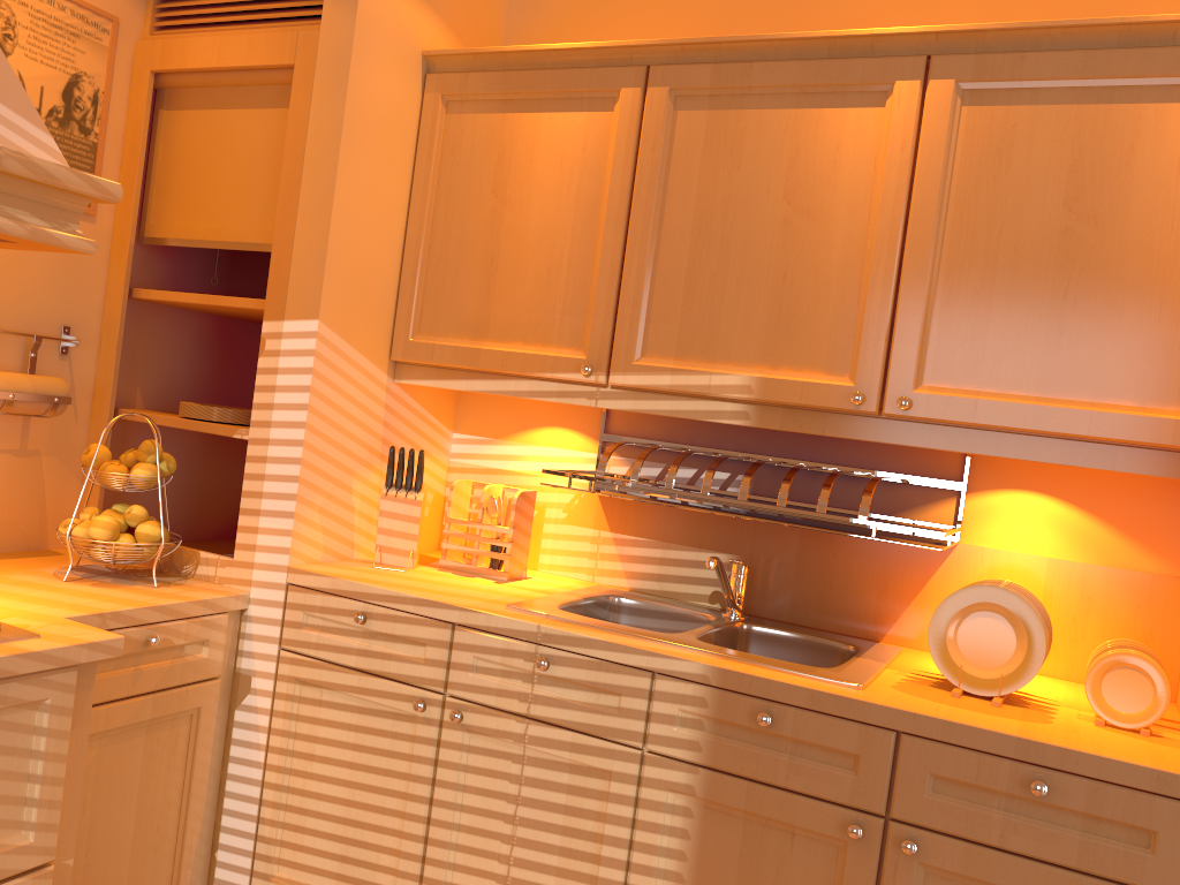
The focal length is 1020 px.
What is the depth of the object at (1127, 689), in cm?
178.8
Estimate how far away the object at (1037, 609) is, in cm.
194.0
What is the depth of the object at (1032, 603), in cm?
196.5
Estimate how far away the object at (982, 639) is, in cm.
189.1
